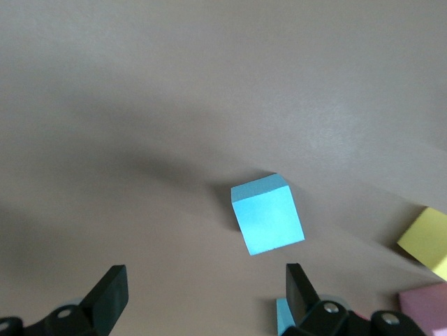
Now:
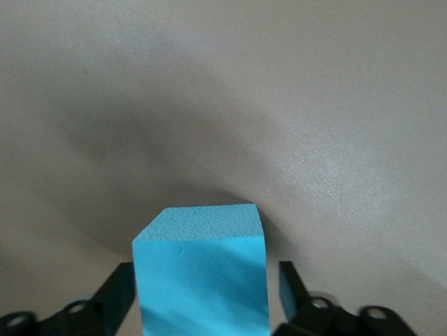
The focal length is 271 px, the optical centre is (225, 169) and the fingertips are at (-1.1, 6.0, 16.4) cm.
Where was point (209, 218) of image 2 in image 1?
[258, 185]
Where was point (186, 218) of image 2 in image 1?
[247, 188]
